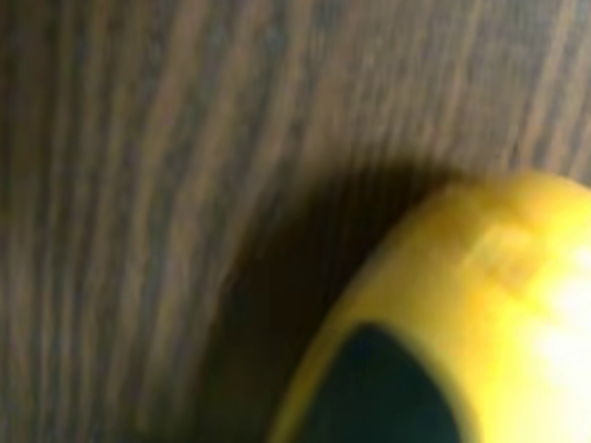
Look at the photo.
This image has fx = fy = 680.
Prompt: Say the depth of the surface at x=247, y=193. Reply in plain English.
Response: The surface at x=247, y=193 lies at roughly 8.1 cm from the camera.

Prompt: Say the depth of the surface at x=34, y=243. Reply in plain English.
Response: The surface at x=34, y=243 lies at roughly 8.7 cm from the camera.

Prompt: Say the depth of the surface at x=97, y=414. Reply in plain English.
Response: The surface at x=97, y=414 lies at roughly 9.7 cm from the camera.

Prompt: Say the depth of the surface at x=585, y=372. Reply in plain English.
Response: The surface at x=585, y=372 lies at roughly 6.4 cm from the camera.

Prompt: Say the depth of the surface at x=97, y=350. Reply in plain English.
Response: The surface at x=97, y=350 lies at roughly 9.3 cm from the camera.

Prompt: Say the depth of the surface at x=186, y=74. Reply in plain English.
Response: The surface at x=186, y=74 lies at roughly 7.6 cm from the camera.

